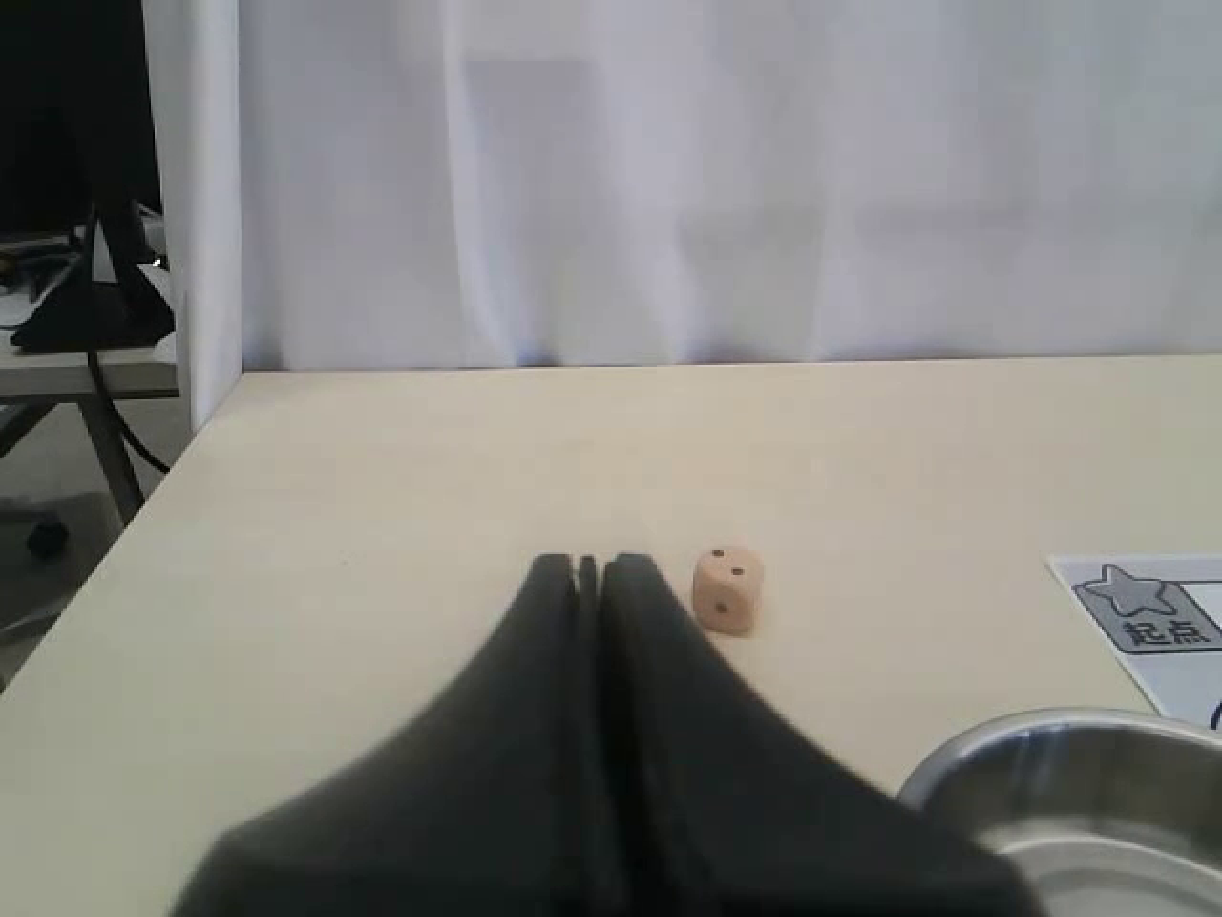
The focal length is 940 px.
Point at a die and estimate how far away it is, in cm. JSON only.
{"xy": [728, 581], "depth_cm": 42.3}
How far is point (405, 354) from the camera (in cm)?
68.8
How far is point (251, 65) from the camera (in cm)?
59.2
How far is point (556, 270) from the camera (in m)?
0.66
